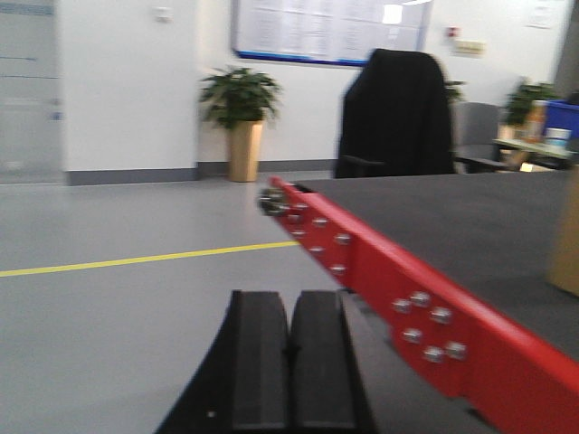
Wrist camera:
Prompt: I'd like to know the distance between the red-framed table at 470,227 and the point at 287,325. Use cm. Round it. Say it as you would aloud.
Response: Seventy-three centimetres.

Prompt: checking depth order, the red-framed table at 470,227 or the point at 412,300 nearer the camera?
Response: The point at 412,300.

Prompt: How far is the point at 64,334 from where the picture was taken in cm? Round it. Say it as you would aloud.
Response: One hundred sixty-eight centimetres.

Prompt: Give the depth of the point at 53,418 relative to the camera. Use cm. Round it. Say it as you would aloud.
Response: One hundred thirty centimetres.

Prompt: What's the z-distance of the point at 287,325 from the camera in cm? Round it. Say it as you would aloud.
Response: Ten centimetres.

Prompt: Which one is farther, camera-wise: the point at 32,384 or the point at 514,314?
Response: The point at 32,384.

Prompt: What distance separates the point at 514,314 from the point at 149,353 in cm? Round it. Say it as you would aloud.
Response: One hundred forty-one centimetres.

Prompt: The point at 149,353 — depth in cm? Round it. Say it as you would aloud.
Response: One hundred sixty centimetres.

